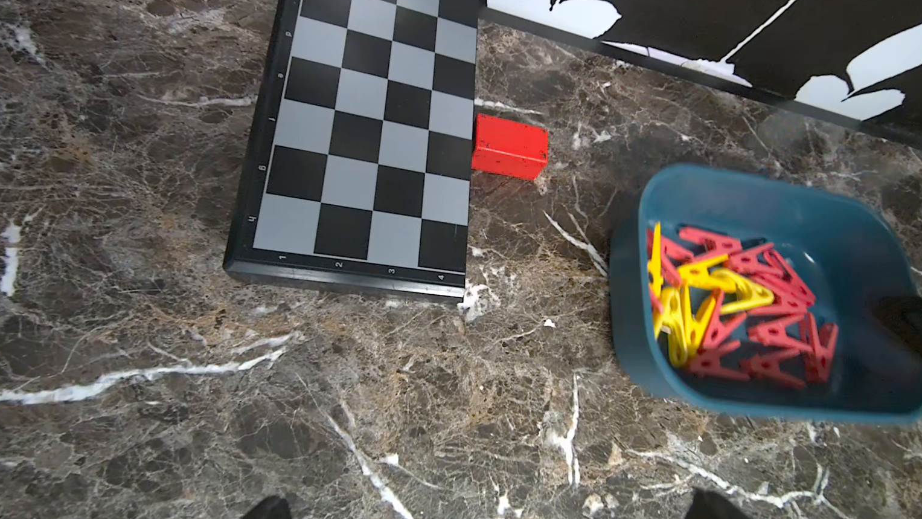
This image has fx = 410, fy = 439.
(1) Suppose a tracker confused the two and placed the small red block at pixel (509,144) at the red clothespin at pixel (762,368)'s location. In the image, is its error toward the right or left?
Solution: right
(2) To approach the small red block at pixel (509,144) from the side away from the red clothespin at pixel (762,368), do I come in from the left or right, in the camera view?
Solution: left
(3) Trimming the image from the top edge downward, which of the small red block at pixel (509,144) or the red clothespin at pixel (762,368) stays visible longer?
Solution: the red clothespin
